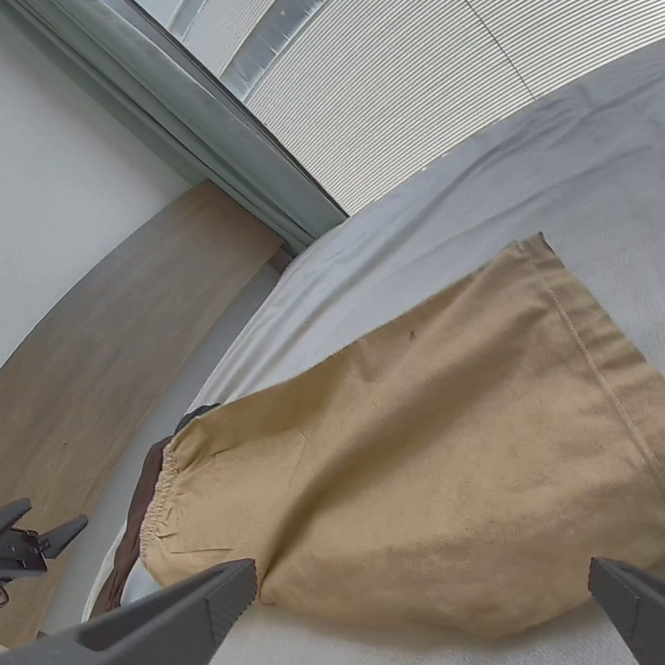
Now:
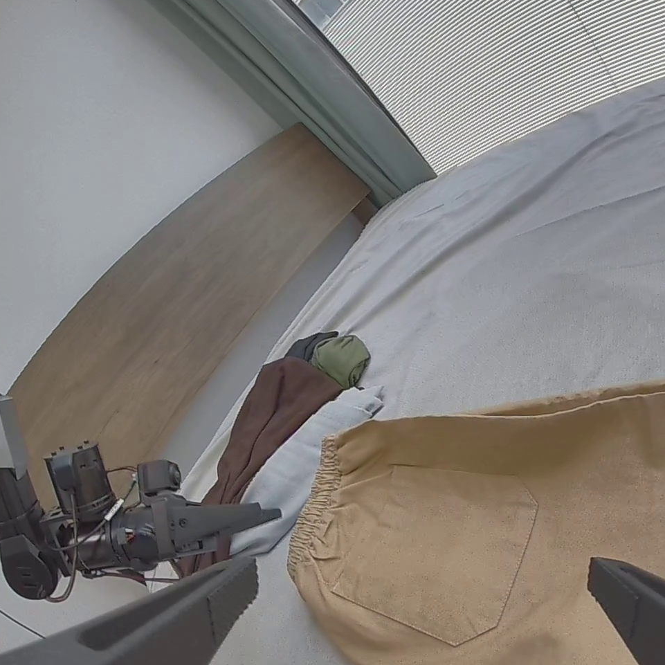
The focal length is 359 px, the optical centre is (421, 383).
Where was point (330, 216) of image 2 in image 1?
[241, 272]
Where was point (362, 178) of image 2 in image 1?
[274, 230]
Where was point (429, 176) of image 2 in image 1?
[341, 220]
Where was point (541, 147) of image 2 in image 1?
[435, 177]
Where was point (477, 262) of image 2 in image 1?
[347, 313]
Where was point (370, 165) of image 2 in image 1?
[281, 216]
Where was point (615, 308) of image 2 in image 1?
hidden
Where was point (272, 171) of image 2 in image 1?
[180, 232]
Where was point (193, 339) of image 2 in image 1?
[102, 416]
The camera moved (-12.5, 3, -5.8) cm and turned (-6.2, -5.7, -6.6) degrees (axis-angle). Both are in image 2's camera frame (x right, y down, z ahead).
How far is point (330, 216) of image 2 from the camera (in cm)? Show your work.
Same point in image 1: (241, 272)
Lens distortion: too large to triangulate
Depth ≈ 118.2 cm
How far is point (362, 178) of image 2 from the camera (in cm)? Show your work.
Same point in image 1: (274, 230)
Lens distortion: too large to triangulate
Depth ≈ 125.6 cm
